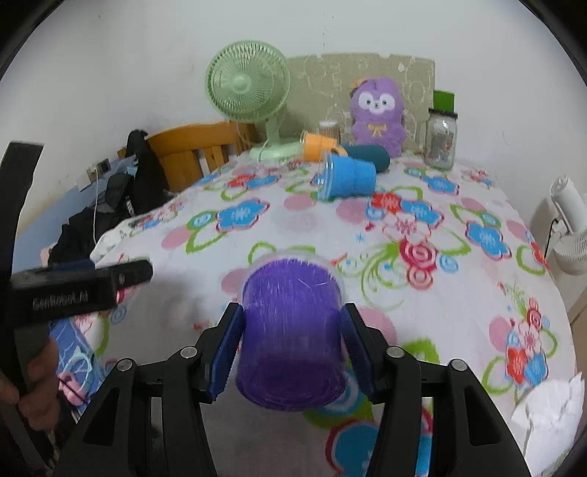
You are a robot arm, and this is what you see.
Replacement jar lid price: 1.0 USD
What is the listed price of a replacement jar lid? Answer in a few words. 1.0 USD
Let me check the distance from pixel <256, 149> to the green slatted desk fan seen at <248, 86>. about 20.6 cm
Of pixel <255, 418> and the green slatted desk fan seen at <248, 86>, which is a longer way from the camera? the green slatted desk fan seen at <248, 86>
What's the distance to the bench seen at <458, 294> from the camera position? about 17.5 cm
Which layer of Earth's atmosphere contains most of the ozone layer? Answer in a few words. The stratosphere
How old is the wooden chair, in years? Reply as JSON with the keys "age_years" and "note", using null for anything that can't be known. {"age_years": null, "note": "The chair's age can't be told from the photo."}
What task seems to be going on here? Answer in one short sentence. A gripper is handling a purple object over a table.
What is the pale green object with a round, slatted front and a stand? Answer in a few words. A desk fan
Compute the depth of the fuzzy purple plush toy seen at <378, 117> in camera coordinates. about 44.2 cm
